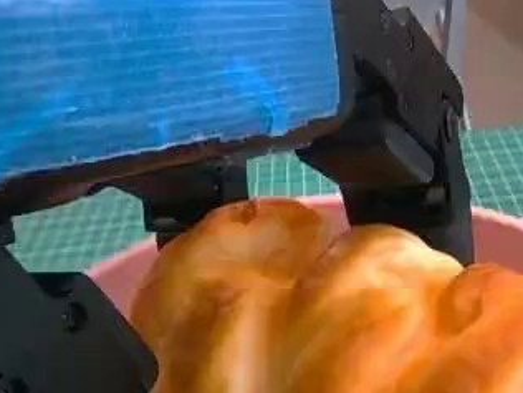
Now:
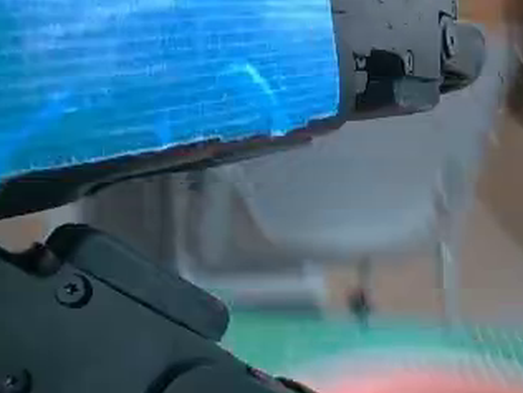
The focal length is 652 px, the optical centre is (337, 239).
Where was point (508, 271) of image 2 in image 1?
out of view
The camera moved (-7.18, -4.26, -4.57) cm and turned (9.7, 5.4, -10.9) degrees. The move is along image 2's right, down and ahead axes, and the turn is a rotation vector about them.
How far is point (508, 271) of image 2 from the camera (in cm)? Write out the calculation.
Same point in image 1: out of view, so can't triangulate
Estimated depth ≈ 177.4 cm
